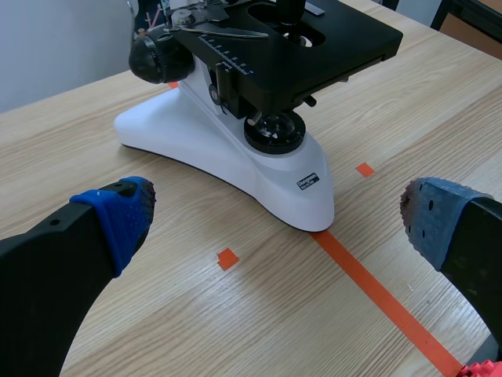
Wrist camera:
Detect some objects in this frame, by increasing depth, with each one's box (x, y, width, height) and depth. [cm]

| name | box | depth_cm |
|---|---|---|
| orange tape | [311, 231, 152, 146] | 27.0 |
| orange tape | [217, 248, 22, 23] | 32.4 |
| orange tape | [355, 163, 20, 15] | 40.2 |

